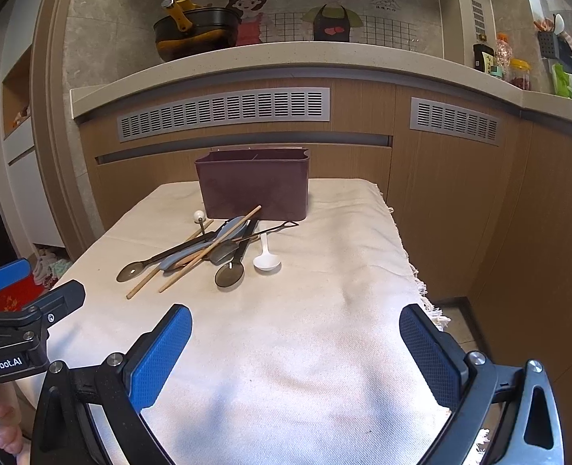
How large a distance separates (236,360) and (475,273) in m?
0.85

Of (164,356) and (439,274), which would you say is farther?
(439,274)

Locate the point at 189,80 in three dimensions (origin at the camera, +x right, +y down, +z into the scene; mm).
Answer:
(-237, -366, 484)

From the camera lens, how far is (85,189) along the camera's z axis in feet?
2.07

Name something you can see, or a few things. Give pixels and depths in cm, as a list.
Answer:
- white cloth (317,342): 20.6 cm
- white spoon (265,259): 30.9 cm
- dark maroon utensil holder (253,184): 37.9 cm

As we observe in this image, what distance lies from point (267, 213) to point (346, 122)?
0.29 m

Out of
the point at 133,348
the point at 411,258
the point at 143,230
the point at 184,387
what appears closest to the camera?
the point at 133,348

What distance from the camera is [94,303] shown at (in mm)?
243

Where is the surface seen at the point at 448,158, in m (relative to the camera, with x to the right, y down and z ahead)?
(0.409, -0.187, 0.506)

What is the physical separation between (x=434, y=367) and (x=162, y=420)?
7.69 inches

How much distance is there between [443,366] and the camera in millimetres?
62

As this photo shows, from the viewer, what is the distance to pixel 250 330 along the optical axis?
0.730ft

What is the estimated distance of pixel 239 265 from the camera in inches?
11.86

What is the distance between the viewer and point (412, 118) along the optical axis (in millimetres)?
475

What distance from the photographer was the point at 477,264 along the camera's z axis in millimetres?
649

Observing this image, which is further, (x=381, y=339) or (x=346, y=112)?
(x=346, y=112)

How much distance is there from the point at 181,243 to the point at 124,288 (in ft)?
0.39

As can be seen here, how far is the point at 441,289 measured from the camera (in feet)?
2.36
